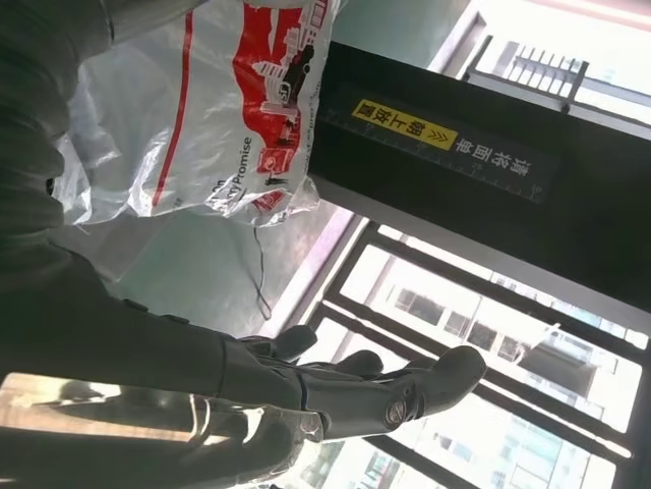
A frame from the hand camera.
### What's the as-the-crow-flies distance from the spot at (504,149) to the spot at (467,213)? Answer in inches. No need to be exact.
Close to 2 inches.

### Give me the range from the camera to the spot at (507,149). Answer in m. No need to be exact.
0.27 meters from the camera.

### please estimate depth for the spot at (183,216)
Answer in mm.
The depth is 376 millimeters.

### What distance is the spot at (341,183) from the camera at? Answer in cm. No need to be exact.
It's 29 centimeters away.

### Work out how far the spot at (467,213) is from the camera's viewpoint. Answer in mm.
262 millimeters from the camera.

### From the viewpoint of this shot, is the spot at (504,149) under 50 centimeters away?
yes

